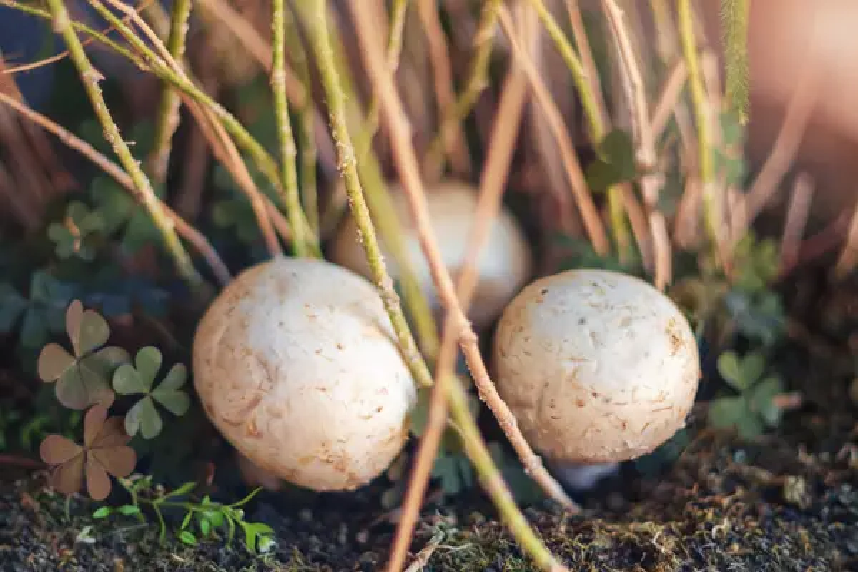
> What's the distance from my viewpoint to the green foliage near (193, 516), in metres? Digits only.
0.221
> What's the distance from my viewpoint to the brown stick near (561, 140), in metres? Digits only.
0.238
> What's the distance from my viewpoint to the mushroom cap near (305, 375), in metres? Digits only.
0.208
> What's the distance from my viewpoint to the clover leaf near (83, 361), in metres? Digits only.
0.221
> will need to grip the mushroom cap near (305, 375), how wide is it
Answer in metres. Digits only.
0.044
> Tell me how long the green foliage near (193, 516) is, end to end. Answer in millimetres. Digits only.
32
